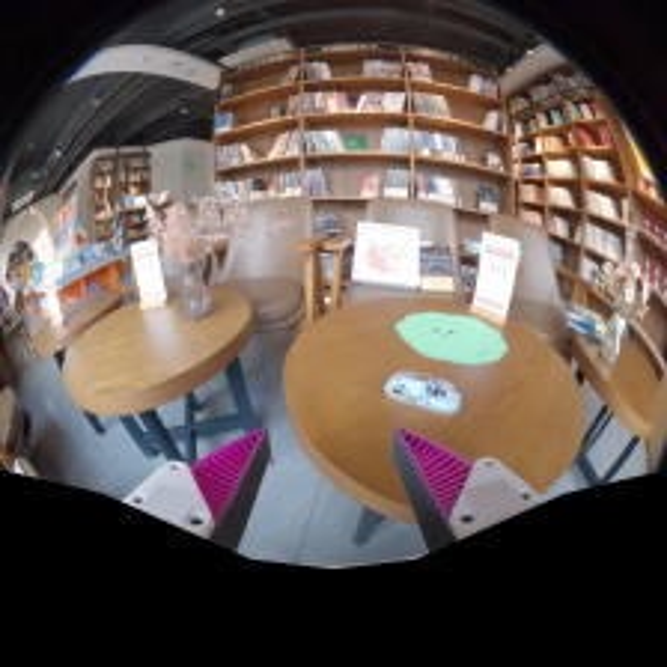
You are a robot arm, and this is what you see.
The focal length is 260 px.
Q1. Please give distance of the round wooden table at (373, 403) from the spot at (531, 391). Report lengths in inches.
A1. 11.5 inches.

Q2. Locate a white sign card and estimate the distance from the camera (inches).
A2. (147, 275), 26.0 inches

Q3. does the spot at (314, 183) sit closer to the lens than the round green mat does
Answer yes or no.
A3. No.

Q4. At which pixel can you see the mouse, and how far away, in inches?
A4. (424, 391), 13.9 inches

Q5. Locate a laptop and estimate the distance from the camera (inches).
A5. The camera can't see the laptop from here.

